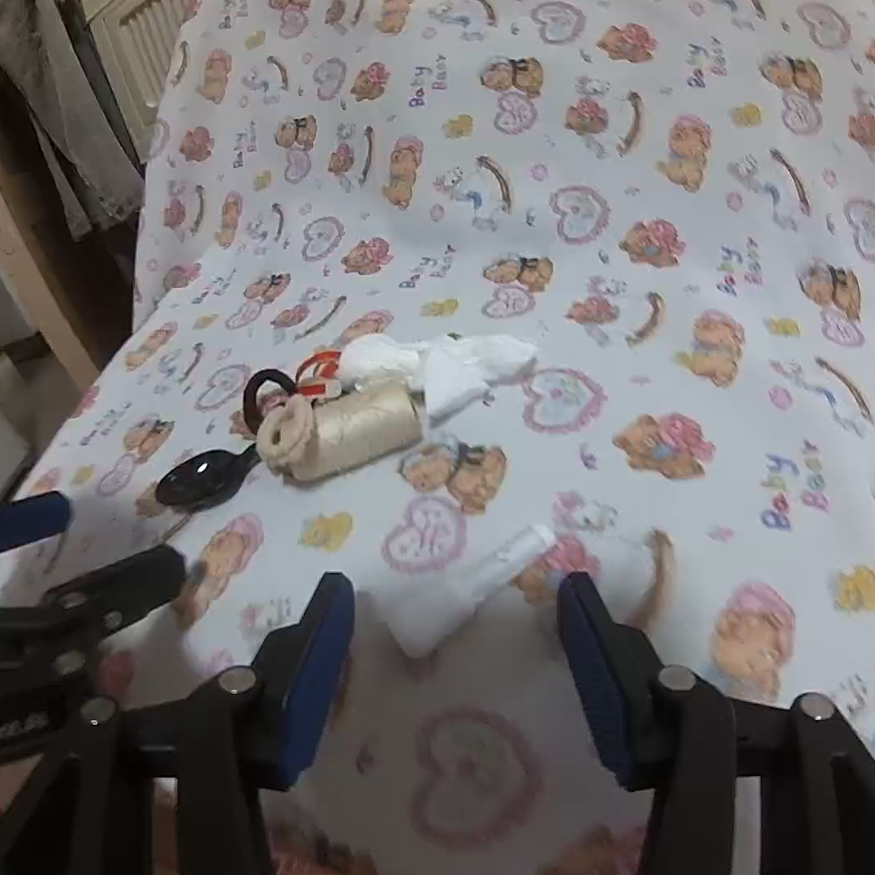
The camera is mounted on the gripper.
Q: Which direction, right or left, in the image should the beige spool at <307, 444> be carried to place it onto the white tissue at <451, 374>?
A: Right
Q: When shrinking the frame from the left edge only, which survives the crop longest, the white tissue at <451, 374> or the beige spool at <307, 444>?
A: The white tissue
